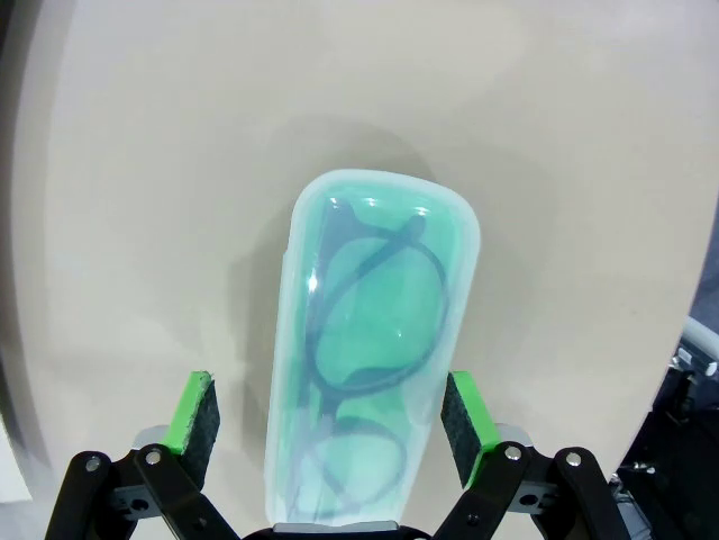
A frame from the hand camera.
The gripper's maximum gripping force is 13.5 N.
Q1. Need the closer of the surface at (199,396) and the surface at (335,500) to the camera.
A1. surface at (199,396)

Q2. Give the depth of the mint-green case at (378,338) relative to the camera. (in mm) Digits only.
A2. 137

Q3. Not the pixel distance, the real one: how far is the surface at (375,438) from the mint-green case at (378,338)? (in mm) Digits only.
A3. 44

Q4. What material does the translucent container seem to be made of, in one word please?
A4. Plastic

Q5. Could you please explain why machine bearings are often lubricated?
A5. Lubrication reduces friction and wear between the moving parts.

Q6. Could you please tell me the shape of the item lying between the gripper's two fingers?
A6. Rectangular with rounded corners

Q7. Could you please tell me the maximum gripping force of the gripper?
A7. 13.5 N

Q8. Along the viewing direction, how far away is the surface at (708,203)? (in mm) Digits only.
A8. 144

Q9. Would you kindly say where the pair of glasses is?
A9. The glasses are inside the translucent green case.

